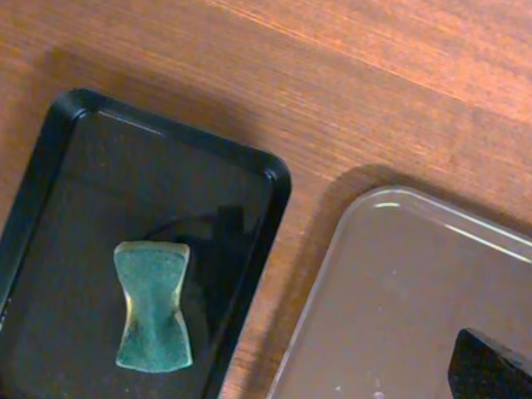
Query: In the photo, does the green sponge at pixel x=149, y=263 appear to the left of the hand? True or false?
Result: True
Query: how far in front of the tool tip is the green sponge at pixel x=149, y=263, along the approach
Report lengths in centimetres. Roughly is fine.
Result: 21 cm
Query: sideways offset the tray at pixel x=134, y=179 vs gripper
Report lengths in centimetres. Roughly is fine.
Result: Left: 8 cm
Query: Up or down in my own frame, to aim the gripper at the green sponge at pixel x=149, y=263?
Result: Down
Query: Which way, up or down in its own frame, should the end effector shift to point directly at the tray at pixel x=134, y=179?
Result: Down
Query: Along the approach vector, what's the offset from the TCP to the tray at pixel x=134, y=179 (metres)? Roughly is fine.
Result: 0.27 m
